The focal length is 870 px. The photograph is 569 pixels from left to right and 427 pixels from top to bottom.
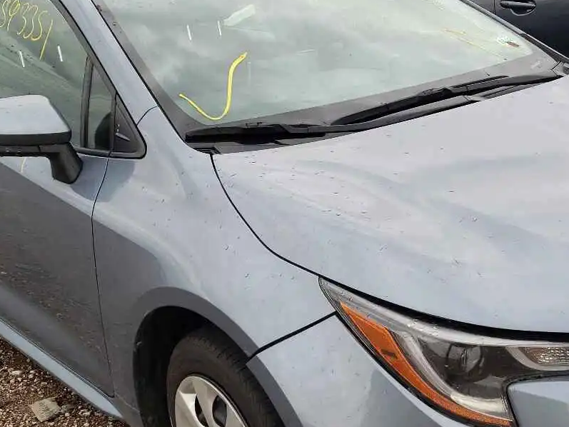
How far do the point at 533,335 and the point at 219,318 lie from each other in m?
0.72

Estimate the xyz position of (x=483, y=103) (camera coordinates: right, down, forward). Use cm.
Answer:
(58, -32, 255)

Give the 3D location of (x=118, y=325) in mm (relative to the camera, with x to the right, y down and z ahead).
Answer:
(-453, 308, 2433)

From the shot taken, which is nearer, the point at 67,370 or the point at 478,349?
the point at 478,349

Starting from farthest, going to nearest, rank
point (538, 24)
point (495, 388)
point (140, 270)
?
point (538, 24)
point (140, 270)
point (495, 388)

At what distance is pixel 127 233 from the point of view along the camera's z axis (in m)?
2.32

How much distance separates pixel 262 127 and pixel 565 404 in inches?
44.5

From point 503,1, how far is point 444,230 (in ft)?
11.7

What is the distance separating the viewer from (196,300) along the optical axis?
2063 mm

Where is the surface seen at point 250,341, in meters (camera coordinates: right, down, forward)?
(-0.07, 0.28, 1.91)

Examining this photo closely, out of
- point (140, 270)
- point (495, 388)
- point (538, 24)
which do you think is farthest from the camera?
point (538, 24)

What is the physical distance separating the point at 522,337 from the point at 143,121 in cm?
122

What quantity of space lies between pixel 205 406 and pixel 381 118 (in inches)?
35.9

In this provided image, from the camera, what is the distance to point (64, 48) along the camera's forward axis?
2735 millimetres

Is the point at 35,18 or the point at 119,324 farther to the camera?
the point at 35,18

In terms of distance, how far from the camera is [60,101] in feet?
8.92

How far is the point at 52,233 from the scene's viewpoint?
8.76ft

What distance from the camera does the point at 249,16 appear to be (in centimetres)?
276

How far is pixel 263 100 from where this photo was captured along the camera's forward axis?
2482mm

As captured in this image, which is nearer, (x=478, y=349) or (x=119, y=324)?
(x=478, y=349)

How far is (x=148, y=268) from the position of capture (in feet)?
7.35

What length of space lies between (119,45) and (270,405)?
1.17m

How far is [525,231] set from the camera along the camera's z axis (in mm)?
1825
